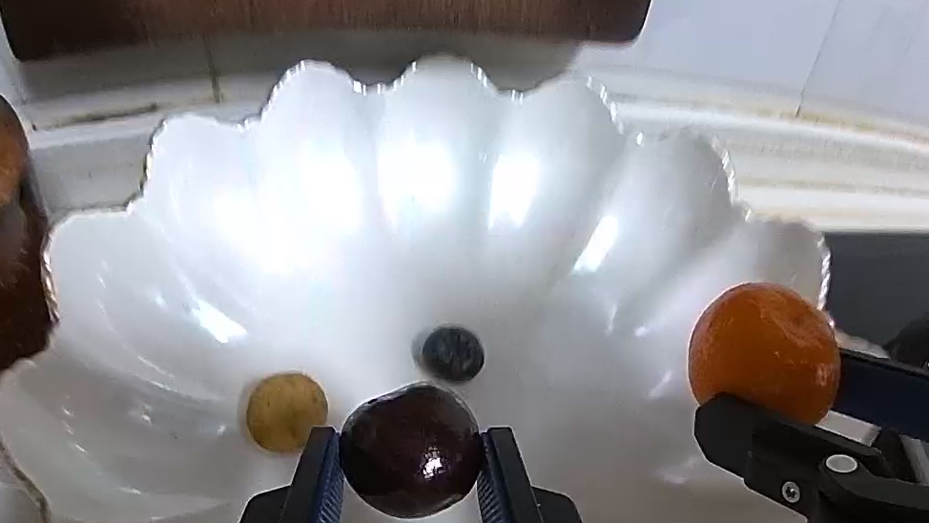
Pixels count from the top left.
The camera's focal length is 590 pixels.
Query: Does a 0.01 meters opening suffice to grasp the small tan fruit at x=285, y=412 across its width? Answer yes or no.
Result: No
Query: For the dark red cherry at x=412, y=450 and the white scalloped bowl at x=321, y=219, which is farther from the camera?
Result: The white scalloped bowl
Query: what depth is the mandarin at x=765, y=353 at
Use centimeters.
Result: Roughly 12.6 centimeters
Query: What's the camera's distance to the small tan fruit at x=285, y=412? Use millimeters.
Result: Roughly 185 millimeters
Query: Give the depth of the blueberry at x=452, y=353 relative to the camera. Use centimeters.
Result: Roughly 21.3 centimeters
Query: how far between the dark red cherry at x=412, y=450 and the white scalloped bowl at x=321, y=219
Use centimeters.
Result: Roughly 15.1 centimeters
